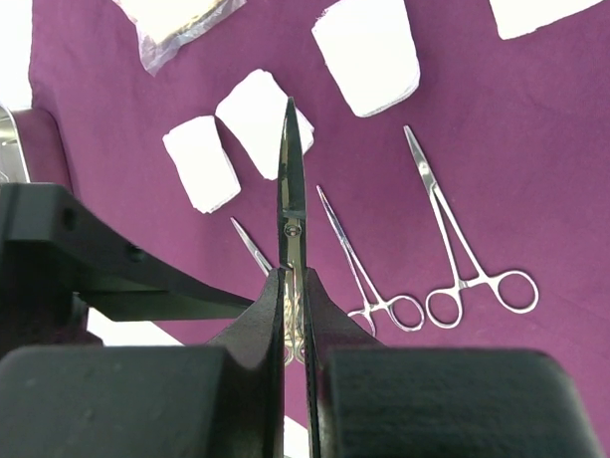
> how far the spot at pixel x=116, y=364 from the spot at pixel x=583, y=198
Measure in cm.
About 25.8 centimetres, straight-line.
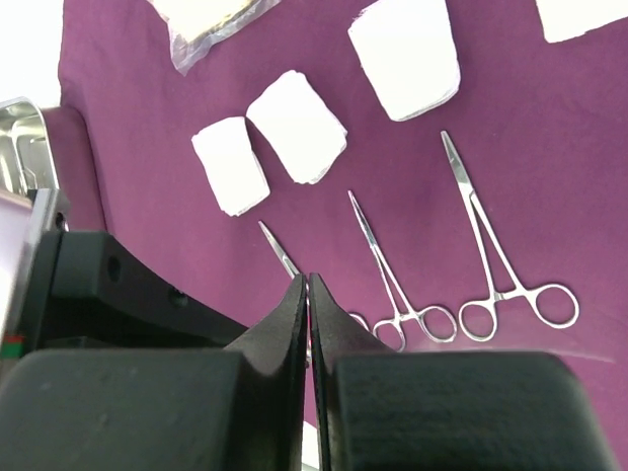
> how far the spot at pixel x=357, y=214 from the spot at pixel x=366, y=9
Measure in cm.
About 13.2 centimetres, straight-line.
